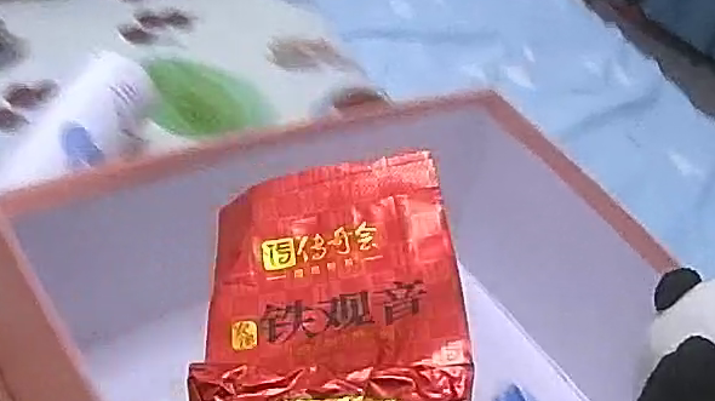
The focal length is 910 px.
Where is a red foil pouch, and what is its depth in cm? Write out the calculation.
Location: (335, 378)
Opposite edges: (202, 362), (471, 369)
Apparent size = √((471 − 202)² + (369 − 362)²) = 269 px
Real size ≈ 5.2 cm
Distance = focal length × real size / apparent size = 910 × 5.2 / 269 = 17.6 cm
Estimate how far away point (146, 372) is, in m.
0.46
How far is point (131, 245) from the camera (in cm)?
42.4
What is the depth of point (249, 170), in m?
0.45
